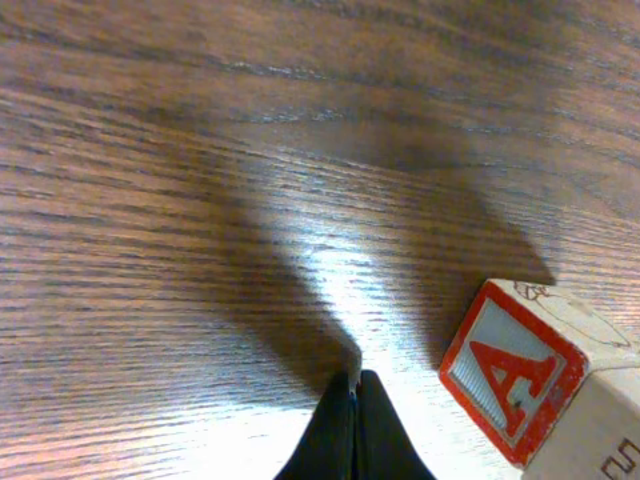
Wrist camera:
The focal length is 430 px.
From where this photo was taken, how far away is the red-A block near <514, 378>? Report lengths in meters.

roughly 0.087 m

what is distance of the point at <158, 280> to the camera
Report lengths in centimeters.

roughly 6.9 cm

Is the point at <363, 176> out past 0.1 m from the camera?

no

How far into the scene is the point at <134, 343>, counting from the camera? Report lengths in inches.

roughly 2.8 in

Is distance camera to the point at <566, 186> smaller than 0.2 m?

yes

